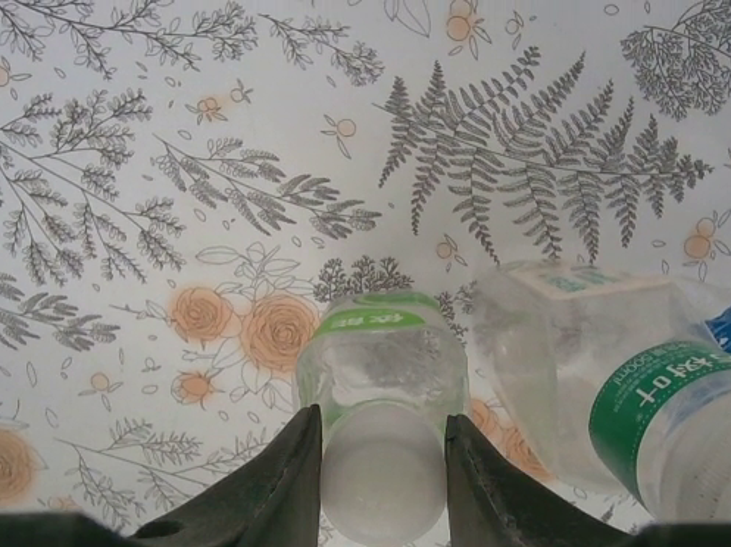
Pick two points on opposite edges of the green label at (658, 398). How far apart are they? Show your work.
Real size: about 3.7 cm
Opposite edges: (603, 461), (707, 344)
Size in the image = sqrt((707 - 603)^2 + (461 - 344)^2) = 157 px
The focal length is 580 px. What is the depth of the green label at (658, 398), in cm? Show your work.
Depth = focal length * real size / size in the image = 580 * 3.7 / 157 = 13.7 cm
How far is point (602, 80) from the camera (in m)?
0.267
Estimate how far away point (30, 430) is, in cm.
30.2
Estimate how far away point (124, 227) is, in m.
0.279
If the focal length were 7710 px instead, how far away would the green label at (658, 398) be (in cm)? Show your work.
Depth = focal length * real size / size in the image = 7710 * 3.7 / 157 = 181.7 cm
